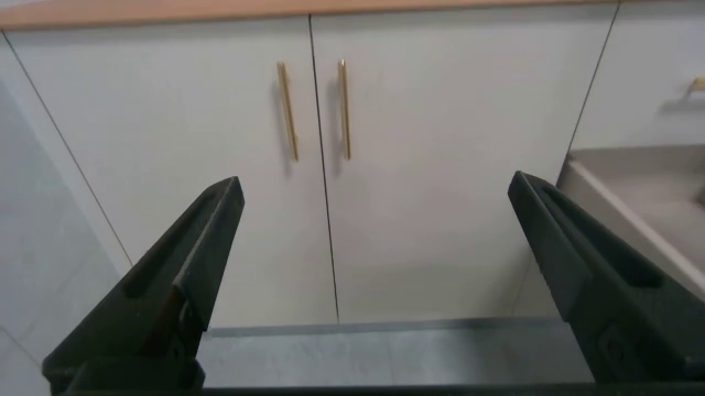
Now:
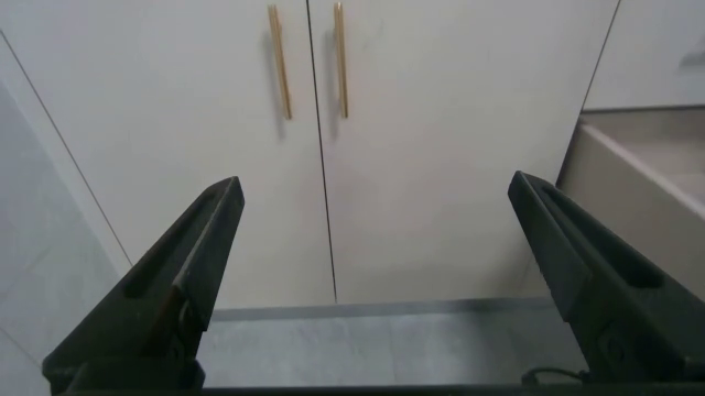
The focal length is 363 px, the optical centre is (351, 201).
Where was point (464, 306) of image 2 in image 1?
[461, 323]
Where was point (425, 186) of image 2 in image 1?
[423, 216]
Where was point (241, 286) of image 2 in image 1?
[248, 306]
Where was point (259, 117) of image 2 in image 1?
[267, 155]
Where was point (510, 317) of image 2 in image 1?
[505, 334]
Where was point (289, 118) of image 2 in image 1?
[295, 157]
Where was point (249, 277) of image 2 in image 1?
[256, 298]
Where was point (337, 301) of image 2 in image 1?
[339, 319]
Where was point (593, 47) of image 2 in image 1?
[579, 93]
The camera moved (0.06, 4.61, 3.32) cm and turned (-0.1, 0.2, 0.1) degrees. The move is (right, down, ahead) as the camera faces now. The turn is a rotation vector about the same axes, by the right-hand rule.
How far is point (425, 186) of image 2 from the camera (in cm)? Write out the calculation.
Same point in image 1: (423, 216)
Lens distortion: small
With the camera's turn undone = (423, 216) rotated by (0.1, -0.2, -0.1) degrees = (422, 215)
Parallax in y = 215 − 186 = 29 px
Pixels from centre = 215 − 201 = 14 px
Depth = (focal length × move down − pixels from centre × move ahead) ÷ parallax = (363 × 4.61 − 14 × 3.32) ÷ 29 = (1673.43 − 46.48) ÷ 29 = 1626.95 ÷ 29 = 56.1 cm
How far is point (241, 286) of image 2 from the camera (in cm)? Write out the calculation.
Same point in image 1: (248, 306)
Lens distortion: small
With the camera's turn undone = (248, 306) rotated by (0.1, -0.2, -0.1) degrees = (247, 306)
Parallax in y = 306 − 286 = 20 px
Pixels from centre = 306 − 201 = 105 px
Depth = (focal length × move down − pixels from centre × move ahead) ÷ parallax = (363 × 4.61 − 105 × 3.32) ÷ 20 = (1673.43 − 348.6) ÷ 20 = 1324.83 ÷ 20 = 66.2 cm
